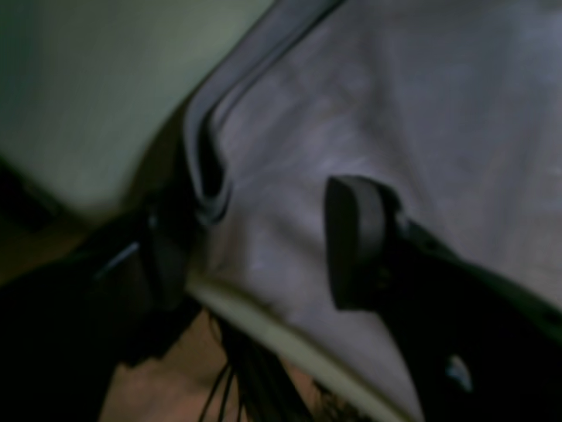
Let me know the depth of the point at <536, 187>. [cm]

About 24.4 centimetres.

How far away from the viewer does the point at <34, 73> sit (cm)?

About 11.4 centimetres.

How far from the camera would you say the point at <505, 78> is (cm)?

About 20.4 centimetres.

